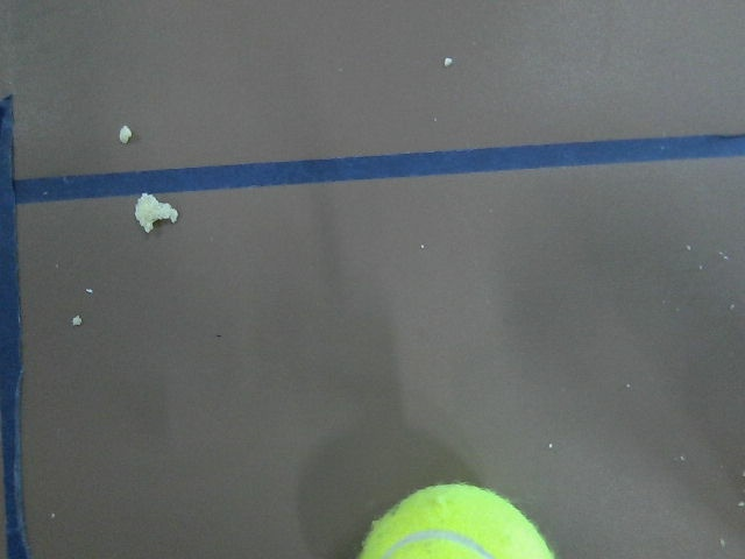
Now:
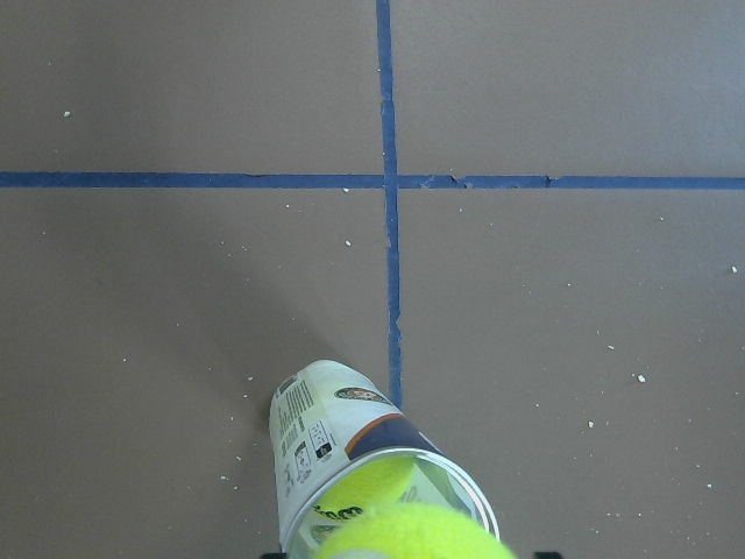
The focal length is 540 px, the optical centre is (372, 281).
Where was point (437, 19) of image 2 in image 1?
out of view
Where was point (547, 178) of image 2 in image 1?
out of view
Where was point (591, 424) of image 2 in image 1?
out of view
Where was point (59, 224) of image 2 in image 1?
[443, 234]
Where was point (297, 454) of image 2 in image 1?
out of view
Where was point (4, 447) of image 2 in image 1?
out of view
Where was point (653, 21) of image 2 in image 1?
out of view
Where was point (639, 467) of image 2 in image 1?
out of view
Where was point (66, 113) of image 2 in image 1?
[446, 64]
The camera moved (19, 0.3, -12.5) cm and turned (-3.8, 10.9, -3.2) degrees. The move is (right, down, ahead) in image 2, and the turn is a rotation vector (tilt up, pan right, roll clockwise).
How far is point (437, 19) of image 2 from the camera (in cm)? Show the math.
Match in image 1: out of view, so can't triangulate
Depth by eye ~ 39.3 cm
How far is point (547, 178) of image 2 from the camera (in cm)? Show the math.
Match in image 1: out of view, so can't triangulate
Depth by eye ~ 41.7 cm
